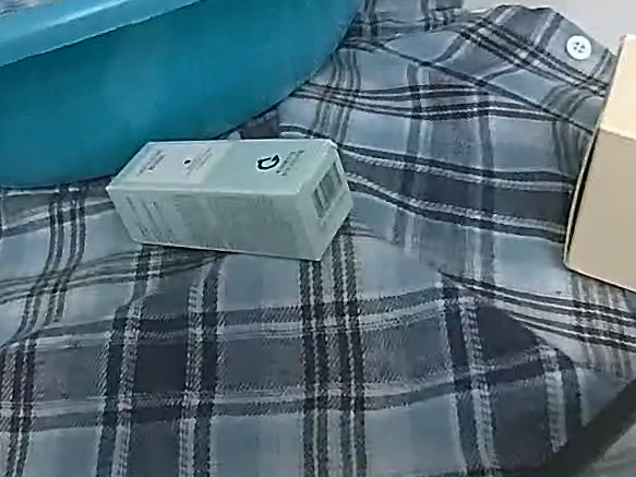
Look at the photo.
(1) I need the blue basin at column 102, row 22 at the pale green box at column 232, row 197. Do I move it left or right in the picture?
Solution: Right
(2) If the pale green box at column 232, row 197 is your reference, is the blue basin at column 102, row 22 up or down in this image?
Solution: Up
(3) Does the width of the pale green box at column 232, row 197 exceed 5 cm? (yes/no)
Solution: No
